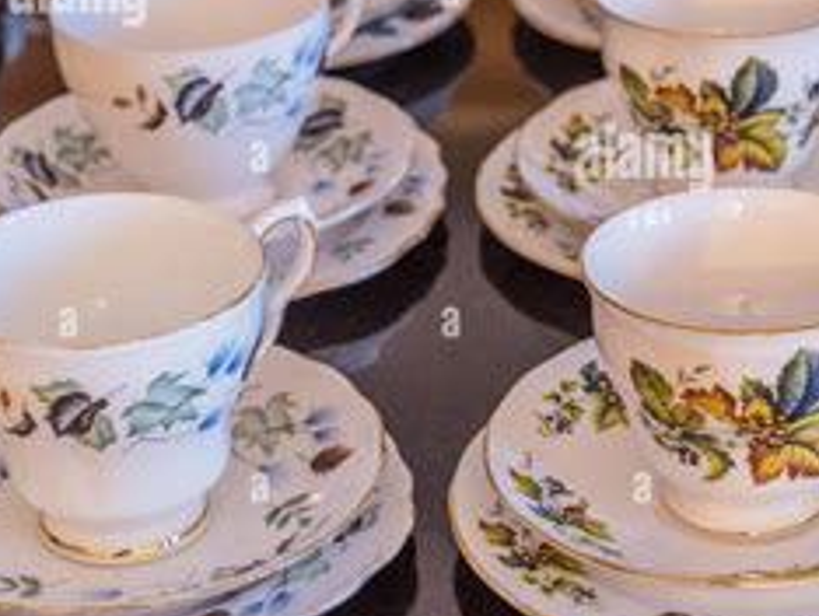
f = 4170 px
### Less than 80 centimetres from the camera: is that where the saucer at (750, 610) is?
No

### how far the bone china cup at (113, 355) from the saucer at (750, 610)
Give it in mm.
Approximately 182 millimetres.

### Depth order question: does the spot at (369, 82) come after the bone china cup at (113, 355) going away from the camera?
Yes

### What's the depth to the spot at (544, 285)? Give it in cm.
The spot at (544, 285) sits about 128.9 centimetres away.

